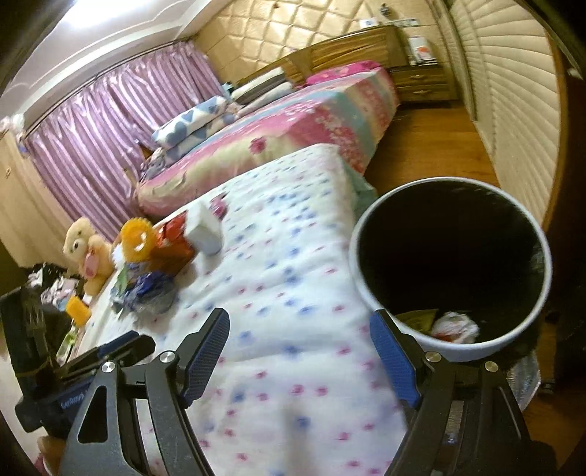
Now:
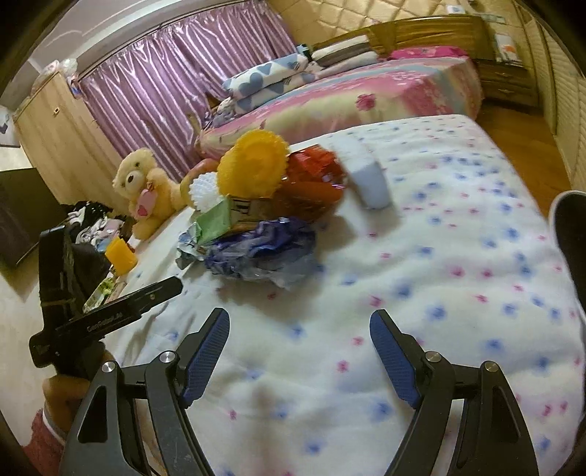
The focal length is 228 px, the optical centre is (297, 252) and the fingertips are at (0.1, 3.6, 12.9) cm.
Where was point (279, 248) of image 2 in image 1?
[146, 291]
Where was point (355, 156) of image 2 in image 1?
[191, 222]
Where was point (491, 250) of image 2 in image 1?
[269, 269]
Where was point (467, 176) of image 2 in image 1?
[280, 211]
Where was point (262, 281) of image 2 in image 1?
[145, 312]
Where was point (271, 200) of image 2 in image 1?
[152, 259]
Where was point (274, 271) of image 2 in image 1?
[150, 305]
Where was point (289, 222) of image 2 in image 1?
[151, 274]
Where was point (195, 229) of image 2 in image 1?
[117, 284]
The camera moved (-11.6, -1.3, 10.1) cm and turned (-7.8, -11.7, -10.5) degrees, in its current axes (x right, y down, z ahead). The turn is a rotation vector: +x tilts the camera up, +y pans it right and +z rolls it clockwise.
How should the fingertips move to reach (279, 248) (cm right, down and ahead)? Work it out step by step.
Same point in image 1: (146, 291)
Lens distortion: too large to triangulate
Depth ~ 15.6 cm
Right of the camera = (x - centre x) * depth / focal length = (279 - 297) * 15.6 / 228 = -1.2 cm
Down from the camera = (y - centre y) * depth / focal length = (248 - 252) * 15.6 / 228 = -0.3 cm
Offset = (right, down, depth) - fingertips = (-1.2, -0.3, 15.6) - (0.1, 3.6, 12.9) = (-1.3, -3.9, 2.7) cm
Between the fingers? no
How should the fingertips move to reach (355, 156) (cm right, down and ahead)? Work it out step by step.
Same point in image 1: (191, 222)
Lens distortion: too large to triangulate
Depth ~ 17.8 cm
Right of the camera ~ 4.9 cm
Down from the camera ~ -8.2 cm
Offset = (right, down, depth) - fingertips = (4.9, -8.2, 17.8) - (0.1, 3.6, 12.9) = (4.8, -11.8, 4.9) cm
Between the fingers? no
